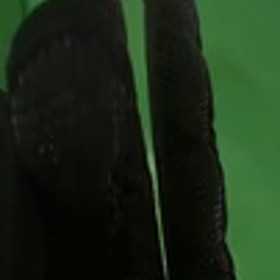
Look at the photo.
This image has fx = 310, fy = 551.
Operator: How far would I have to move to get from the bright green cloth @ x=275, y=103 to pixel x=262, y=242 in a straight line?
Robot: 28.0 centimetres
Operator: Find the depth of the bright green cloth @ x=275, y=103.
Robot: 113.7 centimetres
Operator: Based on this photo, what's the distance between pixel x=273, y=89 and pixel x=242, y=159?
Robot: 17.1 centimetres
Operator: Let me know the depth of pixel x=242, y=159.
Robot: 113.5 centimetres
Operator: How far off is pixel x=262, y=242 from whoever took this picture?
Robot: 115.8 centimetres
